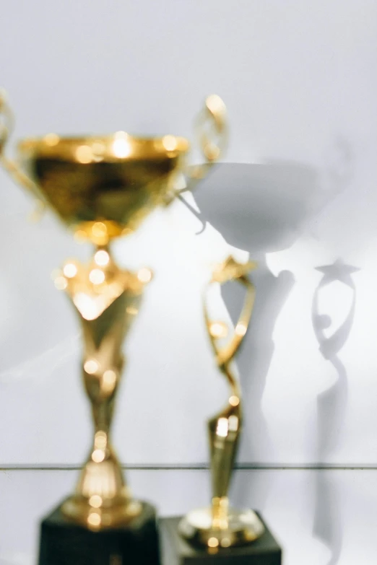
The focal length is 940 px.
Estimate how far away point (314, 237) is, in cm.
74.7
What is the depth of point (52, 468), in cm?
74.8
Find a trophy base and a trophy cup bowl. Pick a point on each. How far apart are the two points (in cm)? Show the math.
Trophy base: at (222, 536), depth ≈ 58.1 cm
Trophy cup bowl: at (103, 179), depth ≈ 57.4 cm
Offset in the image plane ≈ 23.1 cm
Depth offset = 58.1 − 57.4 = 0.7 cm
Distance = √(offset in the image plane² + depth offset²) = √(23.1² + 0.7²) = 23.1 cm
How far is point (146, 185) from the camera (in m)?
0.590
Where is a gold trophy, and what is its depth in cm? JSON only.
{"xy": [224, 432], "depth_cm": 59.4}
